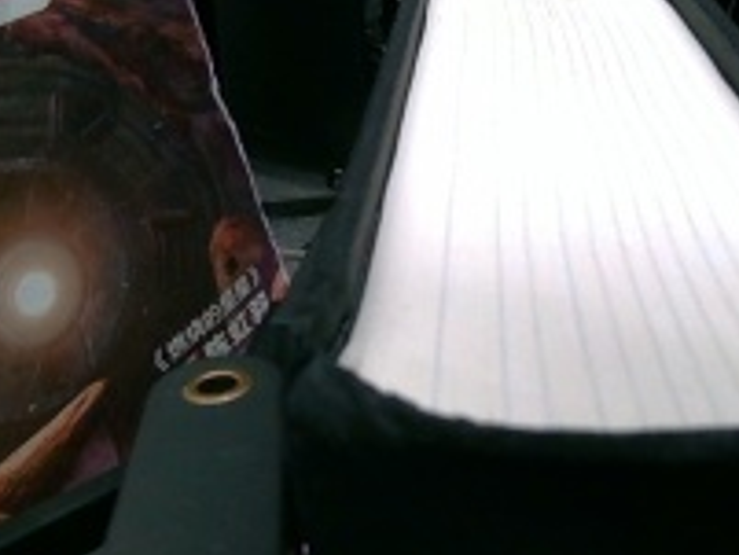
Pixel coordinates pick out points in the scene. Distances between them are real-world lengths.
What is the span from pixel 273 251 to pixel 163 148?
0.048m

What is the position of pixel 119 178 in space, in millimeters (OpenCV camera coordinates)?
(-54, -22, 183)

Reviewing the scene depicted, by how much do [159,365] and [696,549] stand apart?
0.167m

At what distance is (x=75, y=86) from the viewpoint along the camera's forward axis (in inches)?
6.76

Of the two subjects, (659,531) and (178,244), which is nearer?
(659,531)

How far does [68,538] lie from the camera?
0.075 metres

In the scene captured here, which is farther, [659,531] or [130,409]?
[130,409]

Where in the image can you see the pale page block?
(608, 200)

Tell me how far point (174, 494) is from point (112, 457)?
5.40 inches

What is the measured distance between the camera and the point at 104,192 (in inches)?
7.13

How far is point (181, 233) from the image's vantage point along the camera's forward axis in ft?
0.656

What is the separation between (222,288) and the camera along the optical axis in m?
0.213

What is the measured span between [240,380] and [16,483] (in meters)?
0.117

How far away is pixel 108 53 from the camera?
0.580 feet

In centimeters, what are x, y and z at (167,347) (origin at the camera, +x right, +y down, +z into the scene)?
(-4.7, 1.6, 20.1)

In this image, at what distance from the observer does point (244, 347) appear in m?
0.223

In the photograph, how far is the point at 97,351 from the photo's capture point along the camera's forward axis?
0.185m
